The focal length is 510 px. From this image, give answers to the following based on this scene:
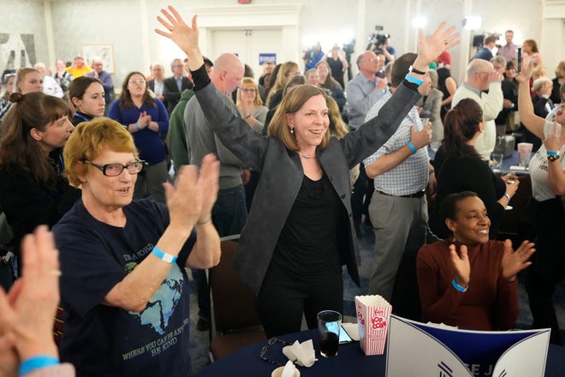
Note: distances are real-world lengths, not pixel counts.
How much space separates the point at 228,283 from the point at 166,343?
2.89 feet

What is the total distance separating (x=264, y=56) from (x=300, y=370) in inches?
439

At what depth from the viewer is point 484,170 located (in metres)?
2.72

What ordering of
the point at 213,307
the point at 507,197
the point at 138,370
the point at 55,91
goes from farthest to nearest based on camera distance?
the point at 55,91
the point at 507,197
the point at 213,307
the point at 138,370

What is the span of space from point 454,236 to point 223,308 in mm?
1144

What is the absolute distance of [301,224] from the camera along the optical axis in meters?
2.10

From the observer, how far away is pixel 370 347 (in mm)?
1679

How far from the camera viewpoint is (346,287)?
154 inches

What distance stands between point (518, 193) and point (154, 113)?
123 inches

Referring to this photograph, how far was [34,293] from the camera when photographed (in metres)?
0.78

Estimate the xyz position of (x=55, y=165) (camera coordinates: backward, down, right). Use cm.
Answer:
(-266, -12, -119)

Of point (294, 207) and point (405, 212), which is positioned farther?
point (405, 212)

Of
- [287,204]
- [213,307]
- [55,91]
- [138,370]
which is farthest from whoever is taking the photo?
[55,91]

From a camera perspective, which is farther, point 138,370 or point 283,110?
point 283,110

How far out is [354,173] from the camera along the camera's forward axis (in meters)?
3.75

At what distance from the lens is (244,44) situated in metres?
12.1

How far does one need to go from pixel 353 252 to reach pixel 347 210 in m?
0.20

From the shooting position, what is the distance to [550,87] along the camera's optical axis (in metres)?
5.62

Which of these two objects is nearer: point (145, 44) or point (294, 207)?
point (294, 207)

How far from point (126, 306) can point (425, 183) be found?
2.13 metres

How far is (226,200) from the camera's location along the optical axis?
3408mm

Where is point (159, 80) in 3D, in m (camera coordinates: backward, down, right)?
(-8.38, -1.78, -2.03)

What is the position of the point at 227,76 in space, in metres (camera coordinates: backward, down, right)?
(-3.46, -0.76, -0.38)
